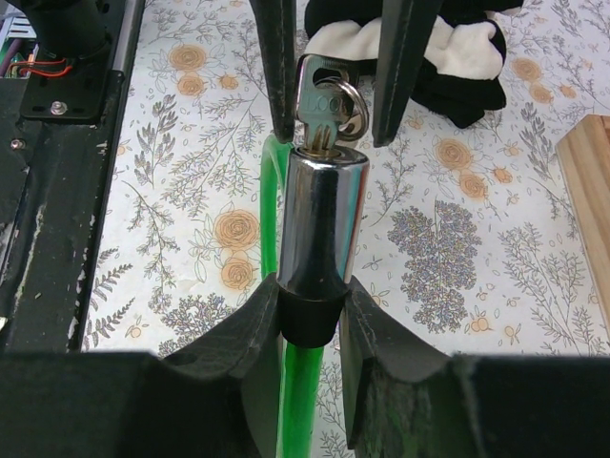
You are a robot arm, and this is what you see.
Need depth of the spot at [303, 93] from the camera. Close to 9.9 centimeters.
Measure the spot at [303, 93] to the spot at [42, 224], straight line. 33.5 centimeters or so.
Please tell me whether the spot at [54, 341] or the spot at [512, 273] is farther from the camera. The spot at [512, 273], I'd say.
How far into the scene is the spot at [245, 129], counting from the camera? It's 41.5 centimeters away.
